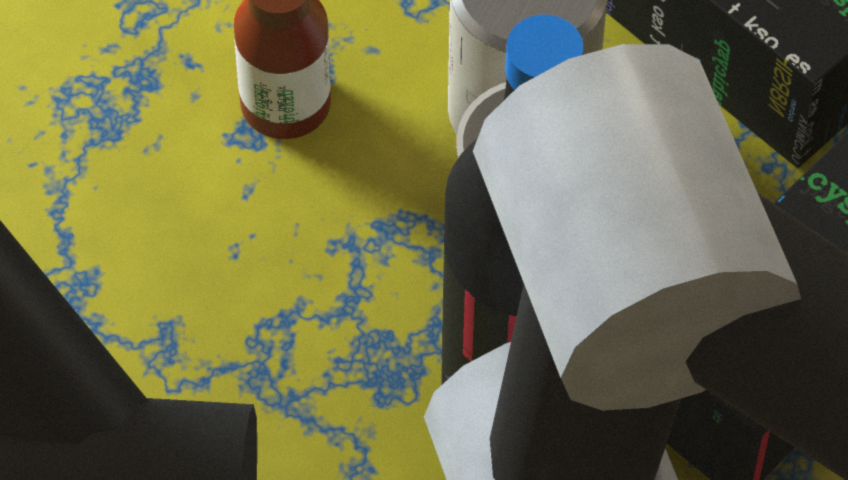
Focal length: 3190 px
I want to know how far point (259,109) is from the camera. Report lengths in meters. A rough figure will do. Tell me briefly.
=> 1.6 m.
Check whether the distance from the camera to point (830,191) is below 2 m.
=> Yes.
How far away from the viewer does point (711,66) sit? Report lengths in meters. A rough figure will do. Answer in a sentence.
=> Point (711,66) sits about 1.6 m away.
